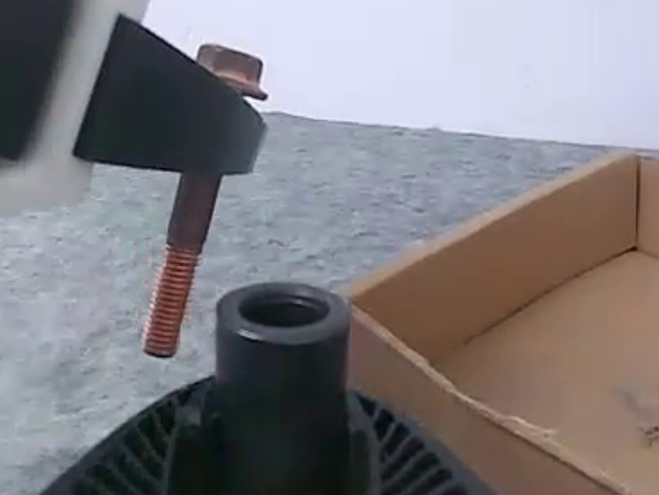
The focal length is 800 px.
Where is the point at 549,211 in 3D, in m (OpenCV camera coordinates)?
(0.075, -0.012, 0.274)

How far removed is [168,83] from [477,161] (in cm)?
30.2

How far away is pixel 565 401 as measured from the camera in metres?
0.24

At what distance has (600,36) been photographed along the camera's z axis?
40.6cm

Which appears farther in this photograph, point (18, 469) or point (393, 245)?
point (393, 245)

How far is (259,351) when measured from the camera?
104 mm

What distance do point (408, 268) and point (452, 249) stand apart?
2.0 centimetres

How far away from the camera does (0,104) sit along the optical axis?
0.12 meters

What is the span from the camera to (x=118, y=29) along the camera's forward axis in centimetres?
12.6

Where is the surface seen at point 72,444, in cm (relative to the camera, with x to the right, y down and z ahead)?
(-7.7, 5.9, 24.3)

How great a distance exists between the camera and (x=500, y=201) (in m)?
0.38

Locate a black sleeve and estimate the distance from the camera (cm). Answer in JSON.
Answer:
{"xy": [283, 347], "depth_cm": 10.3}

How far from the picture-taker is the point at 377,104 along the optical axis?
1.594 feet

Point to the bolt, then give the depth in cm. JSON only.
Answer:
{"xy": [181, 261], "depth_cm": 18.8}

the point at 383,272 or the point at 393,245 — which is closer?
the point at 383,272

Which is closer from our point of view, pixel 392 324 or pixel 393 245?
pixel 392 324

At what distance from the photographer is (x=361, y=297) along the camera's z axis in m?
0.22

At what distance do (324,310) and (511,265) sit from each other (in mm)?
166
